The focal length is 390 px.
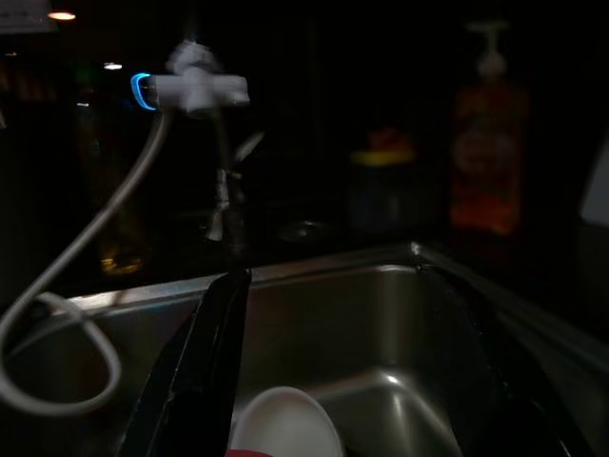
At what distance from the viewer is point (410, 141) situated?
1.826 feet

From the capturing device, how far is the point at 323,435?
1.310 ft

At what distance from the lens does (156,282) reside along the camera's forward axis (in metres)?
0.51

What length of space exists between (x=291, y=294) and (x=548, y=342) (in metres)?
0.29

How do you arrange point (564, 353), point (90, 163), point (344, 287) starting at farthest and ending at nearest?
point (344, 287) > point (90, 163) > point (564, 353)

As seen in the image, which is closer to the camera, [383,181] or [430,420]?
[430,420]

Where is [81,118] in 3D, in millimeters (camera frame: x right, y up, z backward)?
(-266, 122, -454)

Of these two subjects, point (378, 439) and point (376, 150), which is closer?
point (378, 439)

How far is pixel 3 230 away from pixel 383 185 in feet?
1.55

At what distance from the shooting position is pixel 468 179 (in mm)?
532

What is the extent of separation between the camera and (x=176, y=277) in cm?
51.0

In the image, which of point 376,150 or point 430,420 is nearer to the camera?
point 430,420

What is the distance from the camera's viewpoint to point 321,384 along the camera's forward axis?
0.55 m

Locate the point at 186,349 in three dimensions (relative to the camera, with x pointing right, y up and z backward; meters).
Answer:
(-0.022, -0.024, -0.071)

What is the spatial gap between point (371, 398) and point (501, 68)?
0.47 m

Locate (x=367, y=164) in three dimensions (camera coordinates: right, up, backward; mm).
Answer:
(90, 84, -560)

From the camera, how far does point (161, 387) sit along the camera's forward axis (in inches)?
2.54

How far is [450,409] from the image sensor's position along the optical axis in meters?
0.08

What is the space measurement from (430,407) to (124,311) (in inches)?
16.11

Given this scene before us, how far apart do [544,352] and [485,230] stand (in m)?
0.22

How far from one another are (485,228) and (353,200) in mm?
193

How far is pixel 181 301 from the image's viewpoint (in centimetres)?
49.0

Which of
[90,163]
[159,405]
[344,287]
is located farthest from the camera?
[344,287]
